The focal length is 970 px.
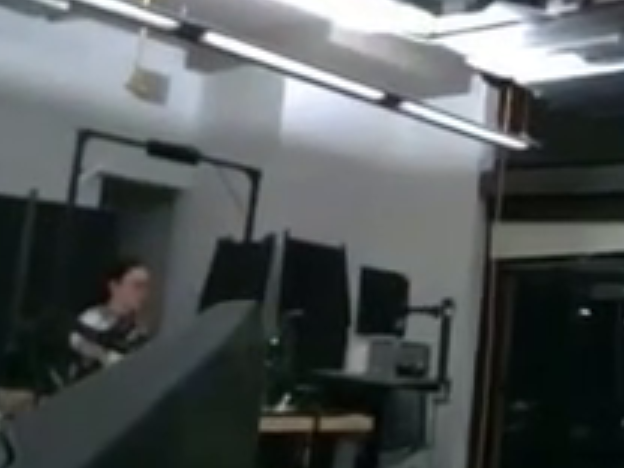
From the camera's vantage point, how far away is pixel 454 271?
593.5 centimetres

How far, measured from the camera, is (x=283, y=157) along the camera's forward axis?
5.851 meters

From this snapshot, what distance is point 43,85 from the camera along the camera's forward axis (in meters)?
5.709

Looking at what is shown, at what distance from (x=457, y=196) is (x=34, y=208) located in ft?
7.920

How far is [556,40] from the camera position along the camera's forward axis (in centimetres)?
501.6

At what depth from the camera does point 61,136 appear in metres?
5.691

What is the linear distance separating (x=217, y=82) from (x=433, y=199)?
1.467 metres

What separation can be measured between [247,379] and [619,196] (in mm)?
5739

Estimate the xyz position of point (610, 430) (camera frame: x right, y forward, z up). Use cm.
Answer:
(168.8, 534.2, -111.1)

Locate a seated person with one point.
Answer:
[109, 328]

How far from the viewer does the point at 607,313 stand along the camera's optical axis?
547.7 cm

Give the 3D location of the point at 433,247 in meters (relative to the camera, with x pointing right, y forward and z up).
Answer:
(0.758, 5.924, -0.079)

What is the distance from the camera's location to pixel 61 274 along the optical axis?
206.08 inches

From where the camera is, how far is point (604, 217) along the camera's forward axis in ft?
18.344

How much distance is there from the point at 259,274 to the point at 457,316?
147.4 centimetres
